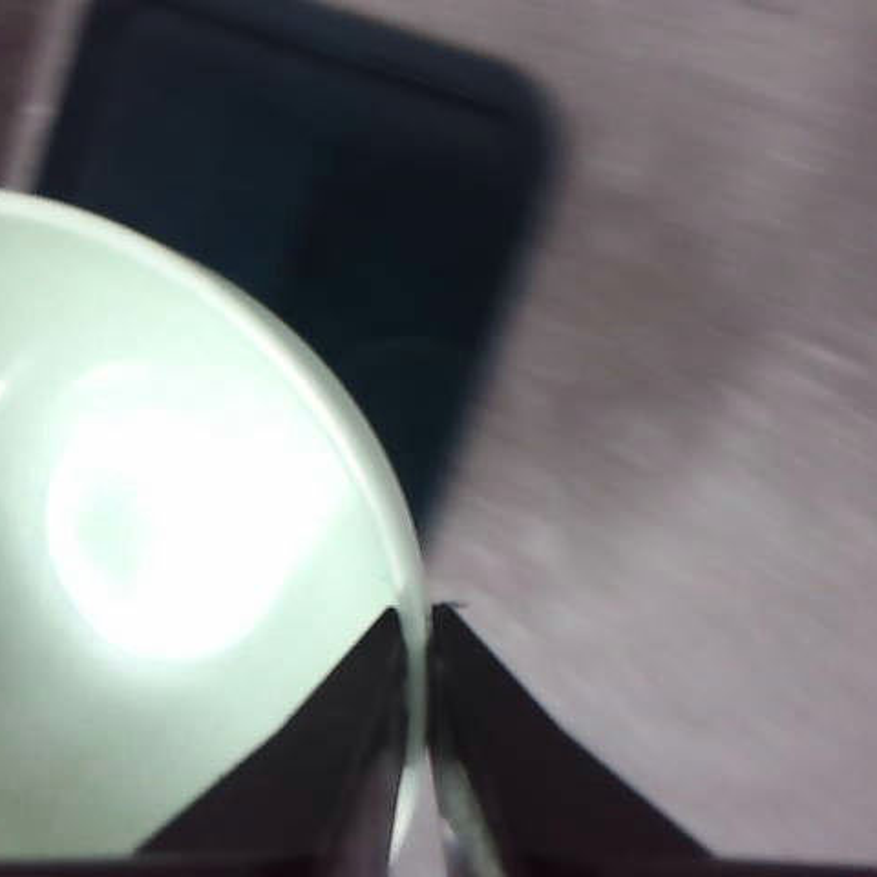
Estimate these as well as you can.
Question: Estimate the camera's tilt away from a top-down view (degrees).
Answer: 10

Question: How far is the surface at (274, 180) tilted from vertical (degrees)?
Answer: 89

